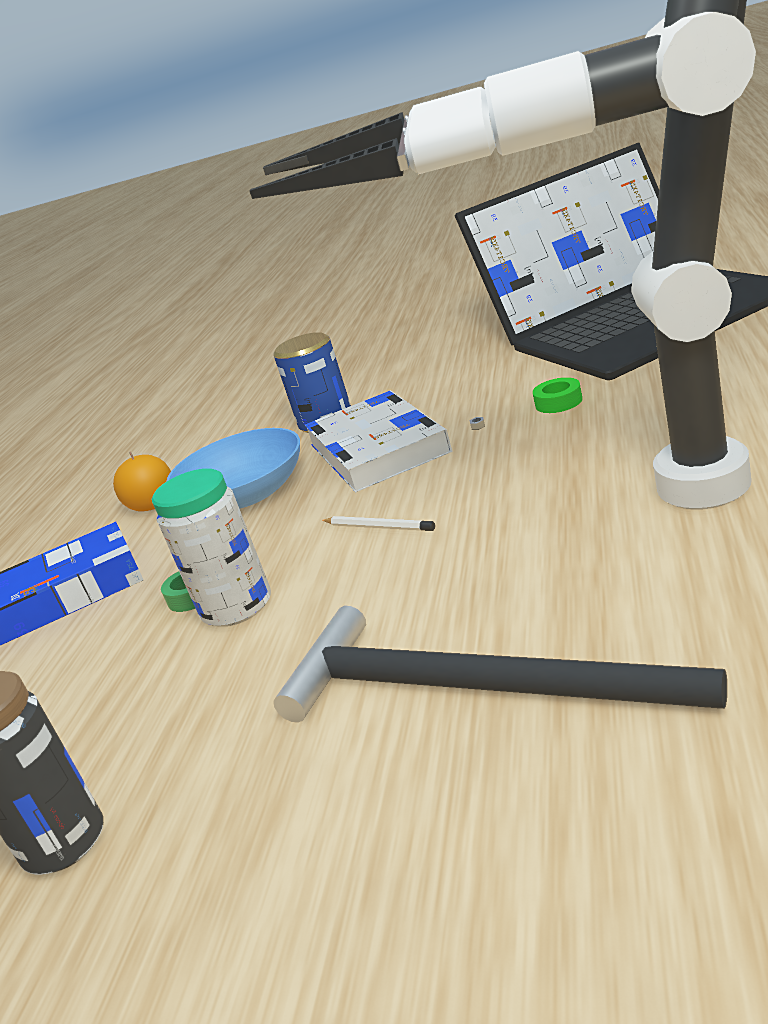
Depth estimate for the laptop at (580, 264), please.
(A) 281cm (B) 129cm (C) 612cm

B

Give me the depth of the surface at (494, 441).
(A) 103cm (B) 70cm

A

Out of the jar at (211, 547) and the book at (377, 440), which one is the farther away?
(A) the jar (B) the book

B

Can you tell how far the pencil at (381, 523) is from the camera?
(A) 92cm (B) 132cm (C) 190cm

A

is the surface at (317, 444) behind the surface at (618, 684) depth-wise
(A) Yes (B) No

A

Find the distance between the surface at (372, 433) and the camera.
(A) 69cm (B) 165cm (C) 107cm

C

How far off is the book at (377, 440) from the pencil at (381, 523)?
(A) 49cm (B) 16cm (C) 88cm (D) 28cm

B

